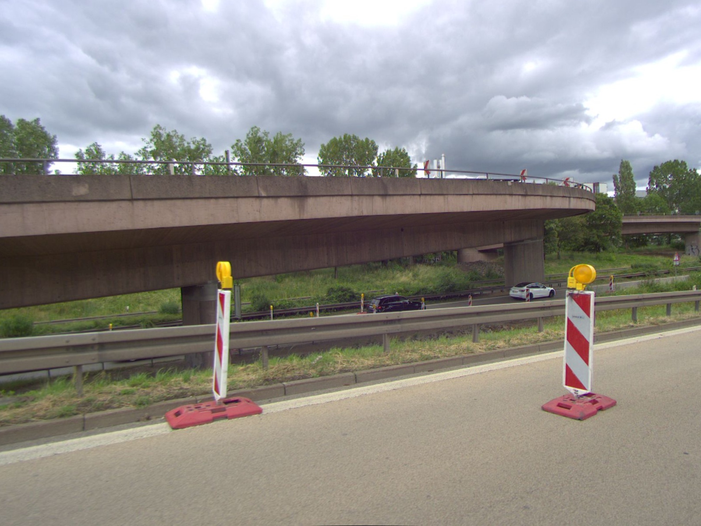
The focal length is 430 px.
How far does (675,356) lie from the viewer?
282 inches

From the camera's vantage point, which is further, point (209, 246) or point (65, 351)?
point (65, 351)

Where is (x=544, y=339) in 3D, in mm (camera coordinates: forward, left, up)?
(8004, -3666, -1398)

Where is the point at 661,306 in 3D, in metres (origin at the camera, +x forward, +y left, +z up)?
(13.06, -9.69, -1.29)

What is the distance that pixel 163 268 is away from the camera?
46.6ft

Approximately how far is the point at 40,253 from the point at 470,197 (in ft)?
47.4

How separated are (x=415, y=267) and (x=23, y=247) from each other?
53116 mm

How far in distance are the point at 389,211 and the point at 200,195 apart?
617 cm

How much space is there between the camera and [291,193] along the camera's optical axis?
1217 cm

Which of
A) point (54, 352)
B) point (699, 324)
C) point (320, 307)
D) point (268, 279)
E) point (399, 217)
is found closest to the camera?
point (699, 324)

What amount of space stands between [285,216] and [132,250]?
532 cm

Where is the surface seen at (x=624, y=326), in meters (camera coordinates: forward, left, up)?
(9.75, -6.35, -1.41)

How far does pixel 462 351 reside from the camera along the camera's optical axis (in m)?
6.96

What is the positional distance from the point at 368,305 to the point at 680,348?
2278 centimetres

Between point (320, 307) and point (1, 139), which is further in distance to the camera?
point (1, 139)

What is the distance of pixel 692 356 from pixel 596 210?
74.6 meters

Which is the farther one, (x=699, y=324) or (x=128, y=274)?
(x=128, y=274)

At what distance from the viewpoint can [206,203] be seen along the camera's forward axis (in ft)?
36.0

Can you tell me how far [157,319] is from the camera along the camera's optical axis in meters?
29.5

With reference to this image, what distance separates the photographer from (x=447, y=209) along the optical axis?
16.1m

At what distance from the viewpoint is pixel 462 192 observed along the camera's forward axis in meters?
16.6

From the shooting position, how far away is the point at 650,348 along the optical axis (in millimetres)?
7827

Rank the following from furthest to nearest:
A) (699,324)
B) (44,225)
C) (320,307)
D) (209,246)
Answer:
1. (320,307)
2. (209,246)
3. (699,324)
4. (44,225)
